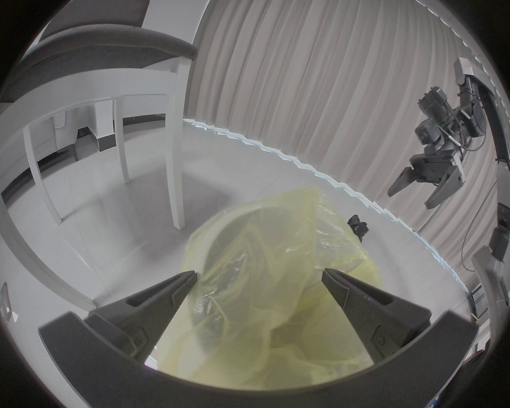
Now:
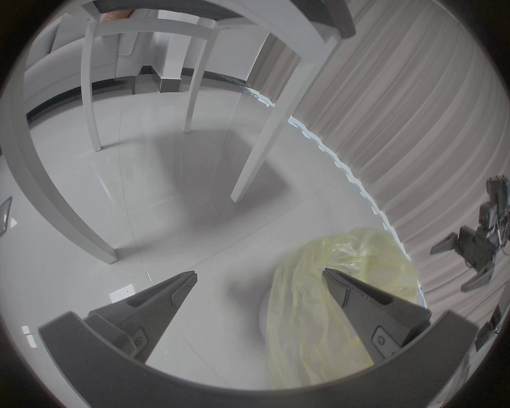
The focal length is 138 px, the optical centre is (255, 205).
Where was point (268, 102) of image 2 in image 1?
[205, 126]
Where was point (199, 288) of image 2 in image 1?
hidden
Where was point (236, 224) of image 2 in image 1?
[185, 248]
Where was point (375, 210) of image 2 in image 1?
[335, 184]
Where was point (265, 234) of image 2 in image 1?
hidden
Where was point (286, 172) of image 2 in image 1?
[227, 184]
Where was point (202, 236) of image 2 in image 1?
[157, 267]
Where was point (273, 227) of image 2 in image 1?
hidden
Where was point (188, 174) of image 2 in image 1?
[136, 218]
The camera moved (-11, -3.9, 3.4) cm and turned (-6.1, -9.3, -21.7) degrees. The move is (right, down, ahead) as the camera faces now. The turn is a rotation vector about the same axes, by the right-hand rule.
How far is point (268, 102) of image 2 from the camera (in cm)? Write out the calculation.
In image 1: (205, 126)
Lens distortion: too large to triangulate
Estimated depth ≈ 143.4 cm
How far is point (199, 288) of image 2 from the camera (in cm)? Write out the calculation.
In image 1: hidden, so can't triangulate
Estimated depth ≈ 23.3 cm
